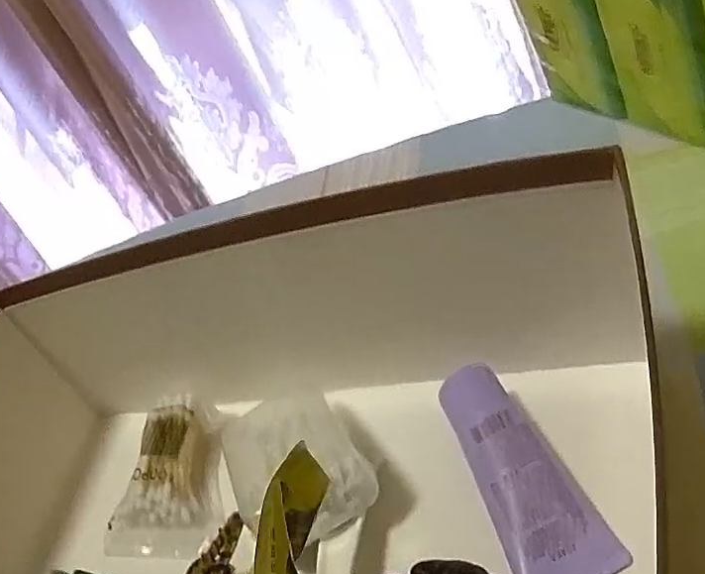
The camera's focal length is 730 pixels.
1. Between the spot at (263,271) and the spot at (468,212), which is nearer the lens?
the spot at (468,212)
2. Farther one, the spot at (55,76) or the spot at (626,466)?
the spot at (55,76)
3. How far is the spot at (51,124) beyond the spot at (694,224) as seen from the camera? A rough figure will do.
approx. 1.01 m
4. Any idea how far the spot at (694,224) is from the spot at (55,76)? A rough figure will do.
approx. 1.27 m
